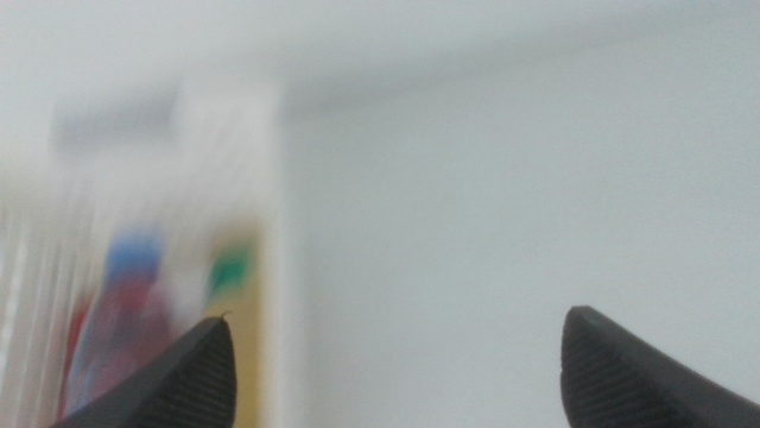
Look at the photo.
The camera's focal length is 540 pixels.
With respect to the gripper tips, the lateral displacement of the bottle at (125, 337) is 5.9 inches left.
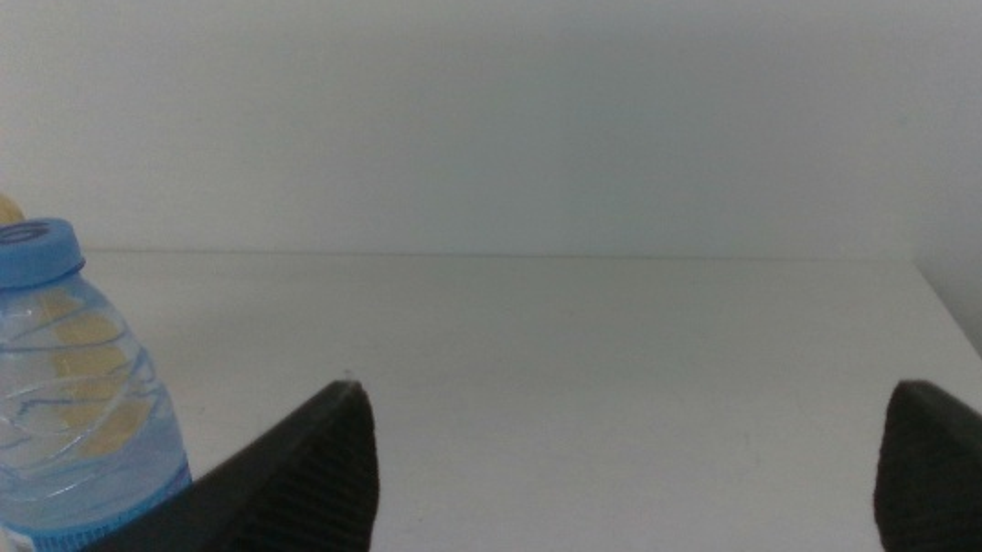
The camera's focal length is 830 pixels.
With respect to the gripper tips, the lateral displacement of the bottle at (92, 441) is 6.7 inches left.
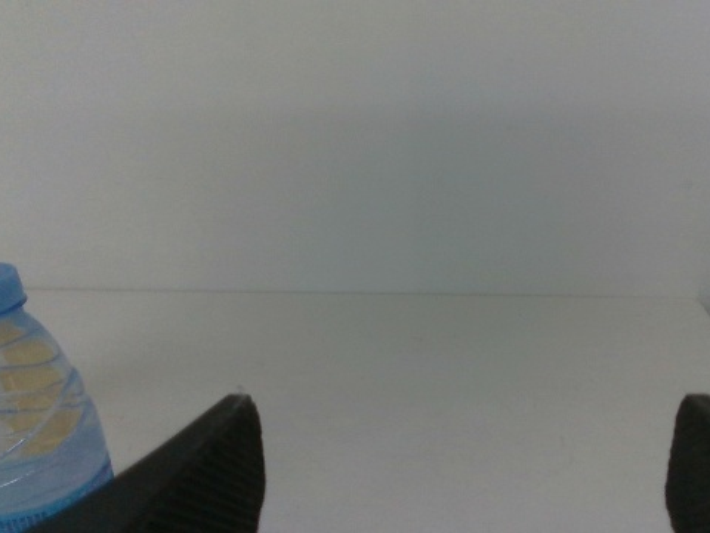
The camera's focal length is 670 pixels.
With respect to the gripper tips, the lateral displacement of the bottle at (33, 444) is 6.7 inches left.
